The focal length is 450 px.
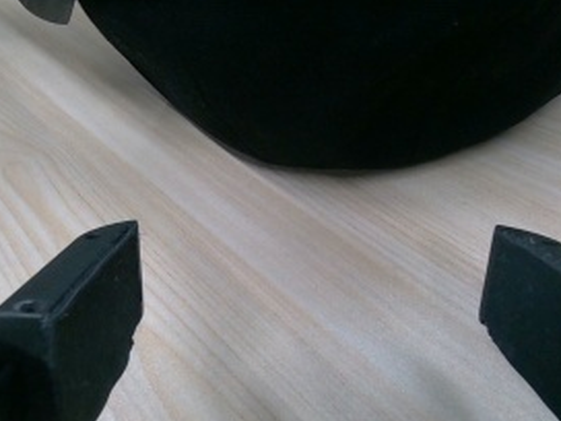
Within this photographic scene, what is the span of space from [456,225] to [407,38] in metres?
0.06

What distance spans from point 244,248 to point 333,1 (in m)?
0.08

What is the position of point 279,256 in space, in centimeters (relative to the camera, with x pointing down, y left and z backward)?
(1.5, 0.0, -14.7)

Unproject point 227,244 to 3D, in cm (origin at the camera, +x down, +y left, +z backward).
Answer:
(1.2, 1.8, -15.2)

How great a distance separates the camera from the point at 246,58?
0.438 ft

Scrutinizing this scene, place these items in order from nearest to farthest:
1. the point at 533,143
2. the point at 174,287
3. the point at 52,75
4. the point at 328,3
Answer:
1. the point at 328,3
2. the point at 174,287
3. the point at 533,143
4. the point at 52,75

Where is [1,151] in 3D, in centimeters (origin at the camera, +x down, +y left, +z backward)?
(-2.6, 12.6, -19.7)

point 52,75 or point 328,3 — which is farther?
point 52,75

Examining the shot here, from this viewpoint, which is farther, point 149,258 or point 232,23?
point 149,258

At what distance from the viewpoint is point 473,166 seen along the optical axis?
163 millimetres

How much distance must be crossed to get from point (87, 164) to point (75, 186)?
0.01m

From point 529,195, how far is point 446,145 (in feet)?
0.10

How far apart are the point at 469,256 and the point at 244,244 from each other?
0.235 feet

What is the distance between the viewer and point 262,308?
13.6cm

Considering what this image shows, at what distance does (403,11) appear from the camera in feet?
0.39

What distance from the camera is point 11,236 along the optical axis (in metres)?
0.17

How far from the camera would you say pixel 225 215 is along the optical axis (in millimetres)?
160

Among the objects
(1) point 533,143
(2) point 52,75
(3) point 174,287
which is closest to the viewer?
(3) point 174,287

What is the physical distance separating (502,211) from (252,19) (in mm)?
100

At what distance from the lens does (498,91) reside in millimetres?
145

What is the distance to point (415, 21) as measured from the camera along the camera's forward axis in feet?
0.40

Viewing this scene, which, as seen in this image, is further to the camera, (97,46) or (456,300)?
(97,46)

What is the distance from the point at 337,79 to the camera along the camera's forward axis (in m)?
0.13
